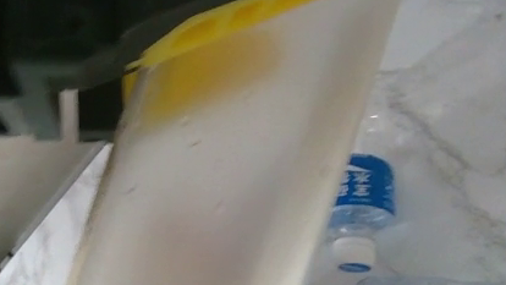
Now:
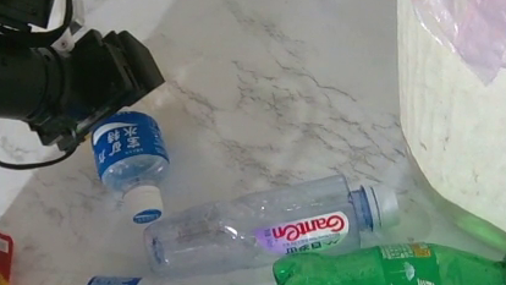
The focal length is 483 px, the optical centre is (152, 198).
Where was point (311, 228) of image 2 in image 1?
out of view
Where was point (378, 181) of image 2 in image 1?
out of view
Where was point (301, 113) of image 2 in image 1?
out of view
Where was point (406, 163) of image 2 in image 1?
out of view
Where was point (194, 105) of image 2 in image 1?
[443, 157]
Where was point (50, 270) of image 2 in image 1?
hidden
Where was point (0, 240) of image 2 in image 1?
hidden
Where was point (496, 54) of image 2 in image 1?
out of view
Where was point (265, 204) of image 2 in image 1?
out of view
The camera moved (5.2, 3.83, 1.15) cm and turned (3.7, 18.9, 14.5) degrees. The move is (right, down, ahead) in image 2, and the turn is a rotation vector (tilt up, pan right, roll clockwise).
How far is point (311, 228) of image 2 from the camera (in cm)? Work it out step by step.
In image 1: out of view, so can't triangulate
Depth ≈ 32.8 cm
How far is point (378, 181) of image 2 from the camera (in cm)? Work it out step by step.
In image 1: out of view, so can't triangulate
Depth ≈ 37.3 cm
